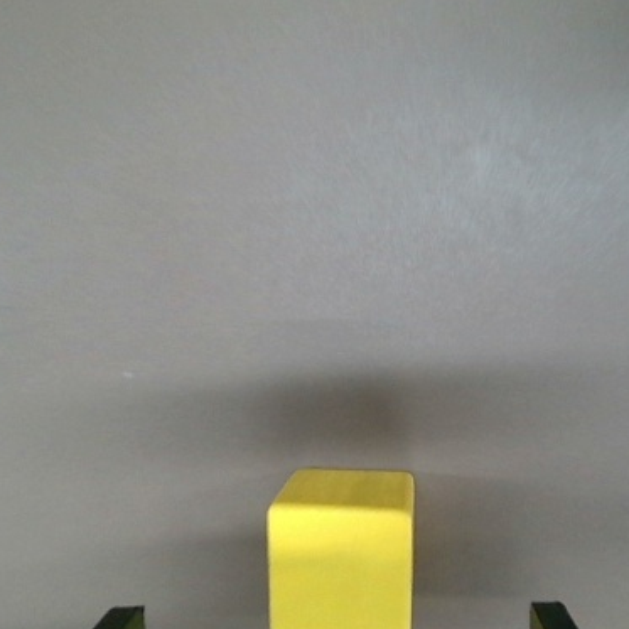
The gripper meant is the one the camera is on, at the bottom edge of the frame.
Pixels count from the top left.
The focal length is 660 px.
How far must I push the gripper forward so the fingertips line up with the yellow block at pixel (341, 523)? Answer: ~5.9 cm
